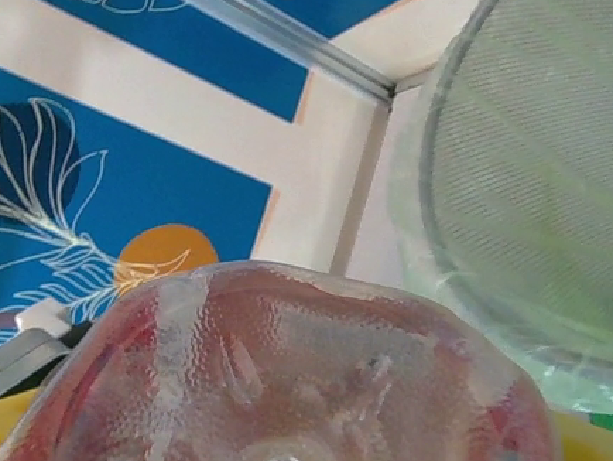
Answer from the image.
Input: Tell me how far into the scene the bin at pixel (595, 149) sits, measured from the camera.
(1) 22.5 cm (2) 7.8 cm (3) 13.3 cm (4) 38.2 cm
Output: (4)
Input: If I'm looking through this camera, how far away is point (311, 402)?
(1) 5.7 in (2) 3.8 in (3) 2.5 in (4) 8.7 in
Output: (3)
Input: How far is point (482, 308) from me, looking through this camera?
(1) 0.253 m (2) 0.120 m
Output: (1)
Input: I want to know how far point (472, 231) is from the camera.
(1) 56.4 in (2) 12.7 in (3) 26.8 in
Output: (2)
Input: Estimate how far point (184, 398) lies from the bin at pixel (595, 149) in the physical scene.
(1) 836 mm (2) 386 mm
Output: (2)
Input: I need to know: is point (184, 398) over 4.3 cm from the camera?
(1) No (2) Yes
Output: (2)
